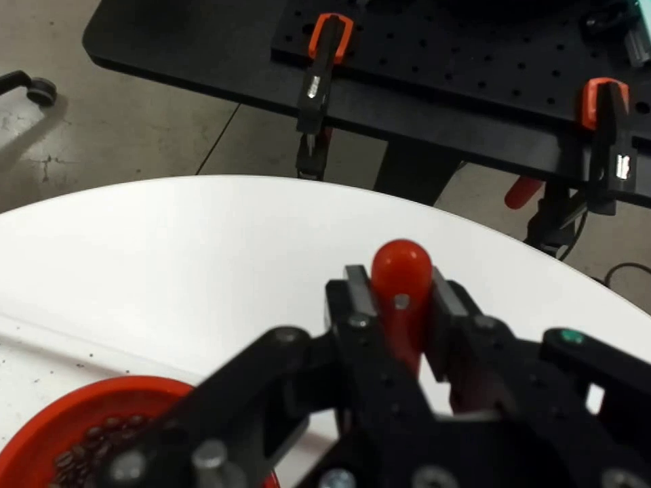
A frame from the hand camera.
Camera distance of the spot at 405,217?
367 millimetres
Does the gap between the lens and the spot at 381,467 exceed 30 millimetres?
yes
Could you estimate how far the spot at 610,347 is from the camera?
122 millimetres
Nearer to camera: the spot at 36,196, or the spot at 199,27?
the spot at 199,27
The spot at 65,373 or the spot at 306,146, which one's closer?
the spot at 65,373
